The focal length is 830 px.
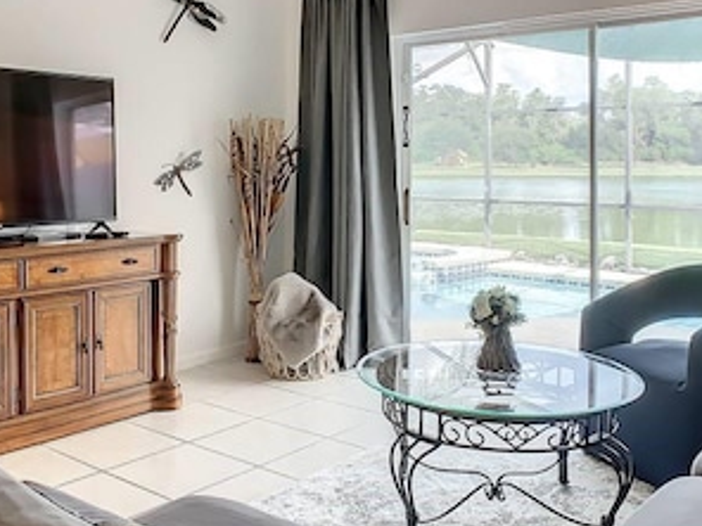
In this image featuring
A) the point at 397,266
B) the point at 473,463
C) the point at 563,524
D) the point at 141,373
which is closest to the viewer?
the point at 563,524

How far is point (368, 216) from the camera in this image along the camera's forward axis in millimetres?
5131

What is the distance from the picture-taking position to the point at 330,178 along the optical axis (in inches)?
207

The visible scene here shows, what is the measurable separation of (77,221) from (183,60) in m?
1.35

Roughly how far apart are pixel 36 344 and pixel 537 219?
2.76 meters

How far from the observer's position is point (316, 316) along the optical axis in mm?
5010

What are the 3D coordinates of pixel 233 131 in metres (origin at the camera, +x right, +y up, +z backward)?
(-0.76, 0.85, -5.29)

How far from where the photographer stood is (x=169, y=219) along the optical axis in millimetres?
5000

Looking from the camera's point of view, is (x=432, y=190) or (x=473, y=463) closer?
(x=473, y=463)

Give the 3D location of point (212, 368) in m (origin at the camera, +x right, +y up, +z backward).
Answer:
(-0.87, -0.65, -5.25)

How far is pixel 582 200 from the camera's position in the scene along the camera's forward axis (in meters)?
4.55

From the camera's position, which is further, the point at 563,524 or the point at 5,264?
the point at 5,264

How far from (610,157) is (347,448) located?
2.06 meters

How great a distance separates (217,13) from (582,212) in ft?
8.27

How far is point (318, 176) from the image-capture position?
527 cm

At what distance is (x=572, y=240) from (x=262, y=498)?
2313 millimetres

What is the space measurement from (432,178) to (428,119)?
1.24 ft

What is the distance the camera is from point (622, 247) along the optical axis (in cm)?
446

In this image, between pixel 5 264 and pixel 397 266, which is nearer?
pixel 5 264

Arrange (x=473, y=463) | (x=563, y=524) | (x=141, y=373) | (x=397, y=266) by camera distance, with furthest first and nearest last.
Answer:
(x=397, y=266), (x=141, y=373), (x=473, y=463), (x=563, y=524)

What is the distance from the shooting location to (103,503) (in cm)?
323

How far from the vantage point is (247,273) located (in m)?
5.58

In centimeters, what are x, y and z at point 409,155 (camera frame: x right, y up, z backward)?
(37, 69, -526)
